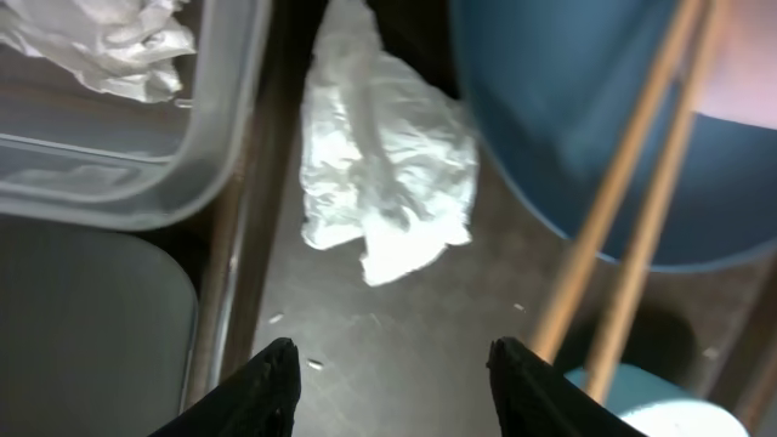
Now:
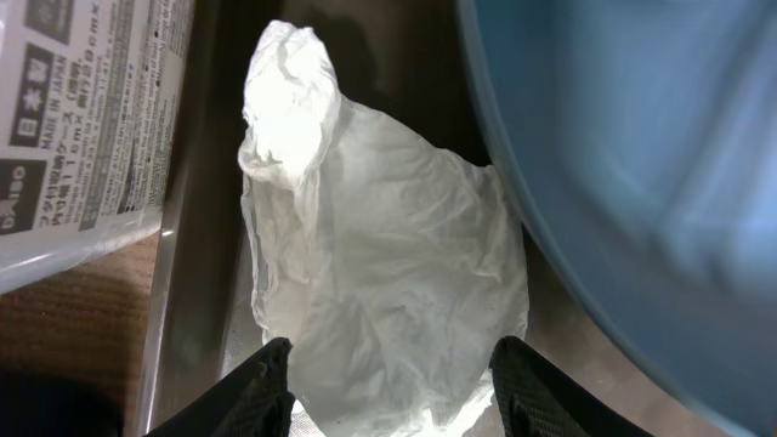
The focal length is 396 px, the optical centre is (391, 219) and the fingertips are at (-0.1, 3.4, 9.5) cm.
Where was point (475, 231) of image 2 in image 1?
[449, 138]
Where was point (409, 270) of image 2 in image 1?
[410, 158]
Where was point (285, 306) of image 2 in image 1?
[324, 179]
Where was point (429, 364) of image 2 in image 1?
[421, 212]
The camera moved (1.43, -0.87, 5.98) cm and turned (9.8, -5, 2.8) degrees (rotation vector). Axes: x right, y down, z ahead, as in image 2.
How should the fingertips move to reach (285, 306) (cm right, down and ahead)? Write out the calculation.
In image 1: (324, 179)
Lens distortion: small
With the camera's turn undone = (324, 179) rotated by (-9.8, 5, -2.8) degrees = (359, 249)
Shift in x = 359 − 285 = 74 px
Pixels from centre = 359 − 391 = -32 px
Depth = (focal length × move right − pixels from centre × move ahead) ÷ shift = (396 × 1.43 − (-32) × 5.98) ÷ 74 = (566.28 − (-191.36)) ÷ 74 = 757.64 ÷ 74 = 10.2 cm
Right of the camera = (x − centre x) × depth ÷ focal length = (285 − 391) × 10.2 ÷ 396 = -2.7 cm
Down from the camera = (y − centre y) × depth ÷ focal length = (306 − 219) × 10.2 ÷ 396 = 2.2 cm
From the fingertips = (right, down, depth) − fingertips = (-2.7, 2.2, 10.2) − (-0.1, 3.4, 9.5) = (-2.6, -1.2, 0.7) cm
Between the fingers? maybe
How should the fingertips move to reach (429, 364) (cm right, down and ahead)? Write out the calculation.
In image 1: (421, 212)
Lens distortion: small
With the camera's turn undone = (421, 212) rotated by (-9.8, 5, -2.8) degrees = (458, 278)
Shift in y = 278 − 364 = -86 px
Pixels from centre = 278 − 219 = 59 px
Depth = (focal length × move down − pixels from centre × move ahead) ÷ shift = (396 × (-0.87) − 59 × 5.98) ÷ (-86) = (-344.52 − 352.82) ÷ (-86) = -697.34 ÷ (-86) = 8.1 cm
Right of the camera = (x − centre x) × depth ÷ focal length = (429 − 391) × 8.1 ÷ 396 = 0.8 cm
Down from the camera = (y − centre y) × depth ÷ focal length = (364 − 219) × 8.1 ÷ 396 = 3.0 cm
From the fingertips = (right, down, depth) − fingertips = (0.8, 3.0, 8.1) − (-0.1, 3.4, 9.5) = (0.9, -0.4, -1.4) cm
Between the fingers? yes
